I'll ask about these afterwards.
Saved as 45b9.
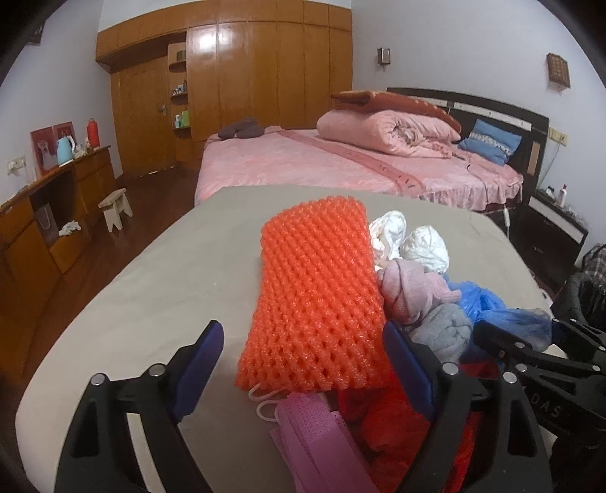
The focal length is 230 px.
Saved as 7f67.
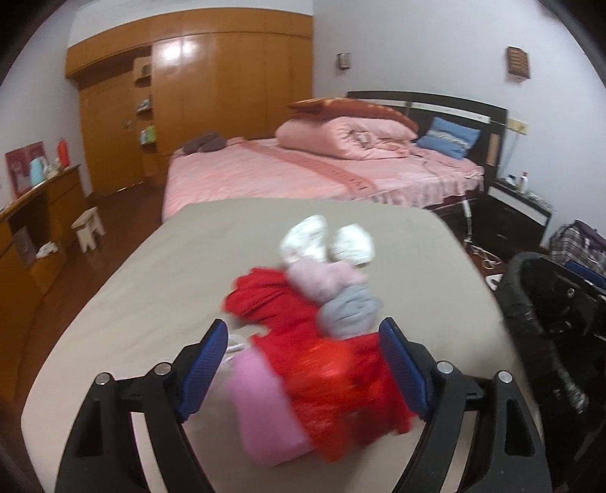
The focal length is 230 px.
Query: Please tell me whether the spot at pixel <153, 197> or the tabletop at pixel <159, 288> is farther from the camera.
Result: the spot at pixel <153, 197>
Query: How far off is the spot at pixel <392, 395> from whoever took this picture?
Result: roughly 131 mm
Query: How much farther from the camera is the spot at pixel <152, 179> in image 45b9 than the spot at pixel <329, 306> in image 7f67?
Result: 2386 mm
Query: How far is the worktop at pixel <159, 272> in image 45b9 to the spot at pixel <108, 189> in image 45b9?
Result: roughly 2193 mm
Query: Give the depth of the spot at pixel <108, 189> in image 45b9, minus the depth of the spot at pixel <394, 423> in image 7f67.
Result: 1404 mm
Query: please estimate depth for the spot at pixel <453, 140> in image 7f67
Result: roughly 1274 mm
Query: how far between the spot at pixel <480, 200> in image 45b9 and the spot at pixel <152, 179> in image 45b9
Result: roughly 3493 mm
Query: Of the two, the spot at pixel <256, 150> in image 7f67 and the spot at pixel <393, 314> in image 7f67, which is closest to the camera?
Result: the spot at pixel <393, 314> in image 7f67
